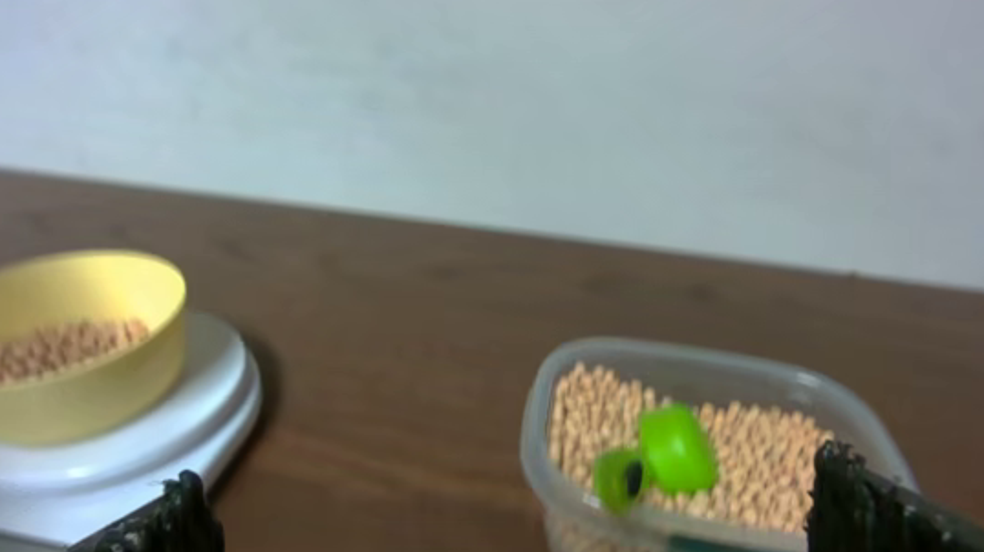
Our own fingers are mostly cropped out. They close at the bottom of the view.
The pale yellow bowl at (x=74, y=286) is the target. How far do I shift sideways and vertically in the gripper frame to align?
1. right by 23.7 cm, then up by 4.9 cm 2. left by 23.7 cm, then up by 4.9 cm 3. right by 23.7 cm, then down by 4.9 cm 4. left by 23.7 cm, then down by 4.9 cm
4
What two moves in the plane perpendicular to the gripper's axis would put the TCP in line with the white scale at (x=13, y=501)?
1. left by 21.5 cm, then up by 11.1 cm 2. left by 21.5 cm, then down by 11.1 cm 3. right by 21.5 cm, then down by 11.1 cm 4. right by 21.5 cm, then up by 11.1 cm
2
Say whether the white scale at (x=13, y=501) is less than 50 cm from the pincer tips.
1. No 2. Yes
2
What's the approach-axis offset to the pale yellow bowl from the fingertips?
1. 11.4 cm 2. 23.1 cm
2
